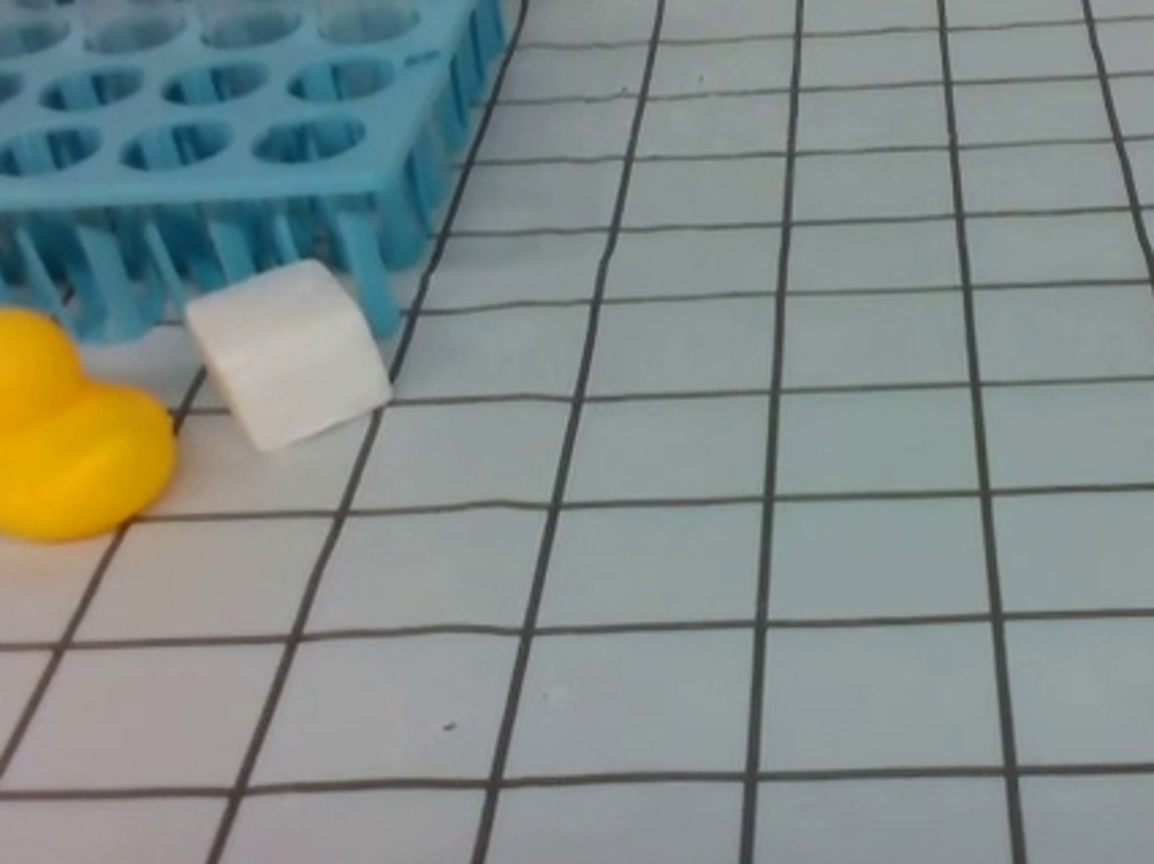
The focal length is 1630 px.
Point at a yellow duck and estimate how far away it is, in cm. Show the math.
Pixel: (69, 449)
Opposite edges: (73, 351), (73, 539)
Apparent size = 539 − 351 = 188 px
True size ≈ 3.9 cm
Distance = focal length × true size ÷ apparent size = 1630 × 3.9 ÷ 188 = 33.8 cm
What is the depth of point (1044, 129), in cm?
46.8
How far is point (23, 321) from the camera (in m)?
0.34
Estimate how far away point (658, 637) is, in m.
0.32
